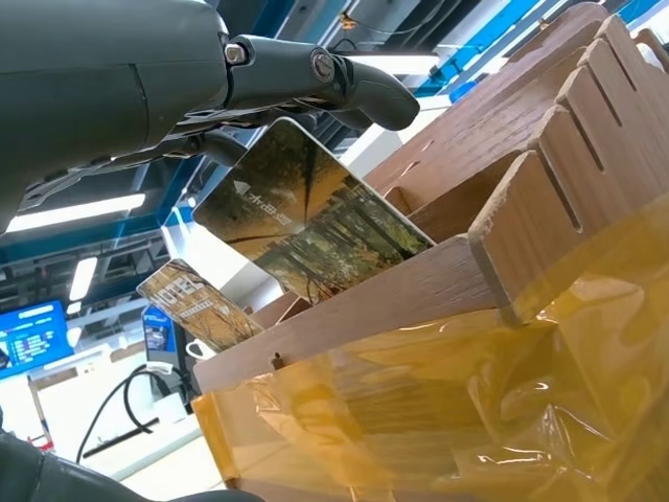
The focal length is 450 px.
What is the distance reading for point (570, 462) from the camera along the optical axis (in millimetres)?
84

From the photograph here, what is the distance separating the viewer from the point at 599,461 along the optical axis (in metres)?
0.08

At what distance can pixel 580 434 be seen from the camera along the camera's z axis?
8.4 centimetres

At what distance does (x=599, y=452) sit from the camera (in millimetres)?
82

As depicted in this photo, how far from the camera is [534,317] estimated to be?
0.281 ft

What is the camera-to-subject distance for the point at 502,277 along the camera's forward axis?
0.09 m

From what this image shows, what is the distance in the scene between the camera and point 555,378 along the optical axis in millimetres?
85

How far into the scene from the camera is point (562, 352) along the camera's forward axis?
0.276 feet
